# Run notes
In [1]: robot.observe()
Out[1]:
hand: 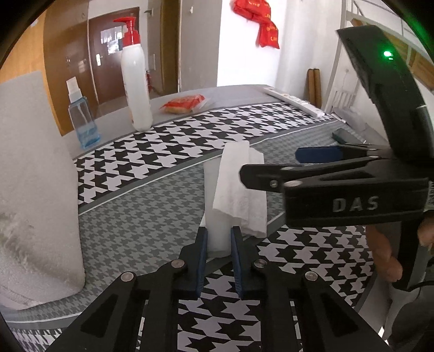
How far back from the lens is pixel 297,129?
11.0 inches
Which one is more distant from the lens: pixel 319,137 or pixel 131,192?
pixel 319,137
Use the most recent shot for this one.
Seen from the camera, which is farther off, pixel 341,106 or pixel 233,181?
pixel 341,106
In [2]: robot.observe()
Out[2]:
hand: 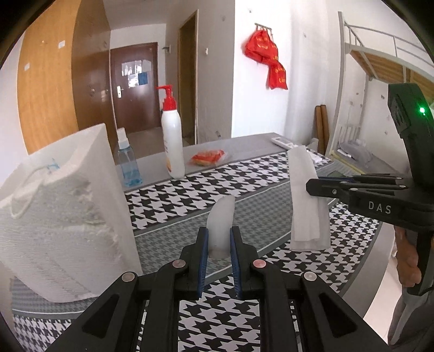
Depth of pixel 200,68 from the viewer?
61.2 inches
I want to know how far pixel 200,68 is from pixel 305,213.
79.2 inches
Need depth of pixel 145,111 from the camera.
123.9 inches
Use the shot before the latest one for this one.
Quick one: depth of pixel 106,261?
4.4 inches
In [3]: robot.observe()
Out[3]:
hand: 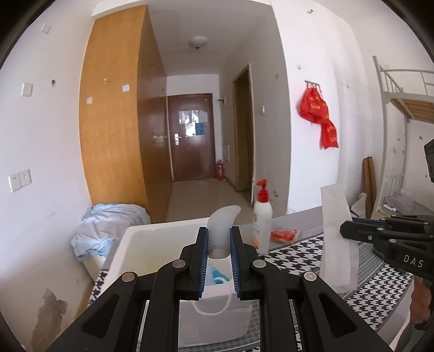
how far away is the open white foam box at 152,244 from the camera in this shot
10.8 inches
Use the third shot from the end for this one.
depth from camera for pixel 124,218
5.6 inches
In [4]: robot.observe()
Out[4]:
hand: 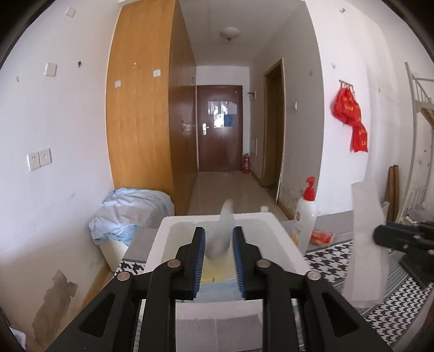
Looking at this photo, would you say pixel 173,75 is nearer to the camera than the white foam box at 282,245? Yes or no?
no
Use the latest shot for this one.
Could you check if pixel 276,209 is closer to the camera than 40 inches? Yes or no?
no
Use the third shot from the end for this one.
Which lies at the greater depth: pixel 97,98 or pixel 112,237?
pixel 97,98
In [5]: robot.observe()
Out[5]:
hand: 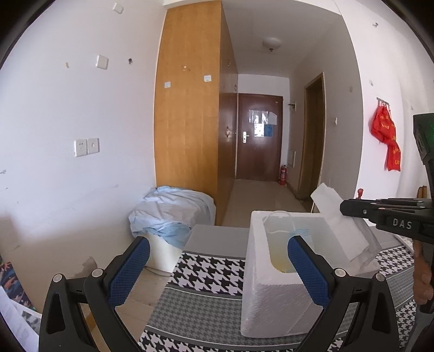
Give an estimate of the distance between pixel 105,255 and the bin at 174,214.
22.6 inches
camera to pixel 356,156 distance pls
43.5 inches
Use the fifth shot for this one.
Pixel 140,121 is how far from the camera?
45.6 inches
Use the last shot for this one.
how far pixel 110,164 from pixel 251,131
127.9 inches
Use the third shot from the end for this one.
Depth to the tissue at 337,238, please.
5.5 inches
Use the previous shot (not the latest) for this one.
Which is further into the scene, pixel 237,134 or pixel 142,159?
pixel 237,134
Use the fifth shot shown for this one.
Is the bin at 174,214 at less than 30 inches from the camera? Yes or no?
no
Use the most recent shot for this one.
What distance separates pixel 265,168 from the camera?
149.0 inches
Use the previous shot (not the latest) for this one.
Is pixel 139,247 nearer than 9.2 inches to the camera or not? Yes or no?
no
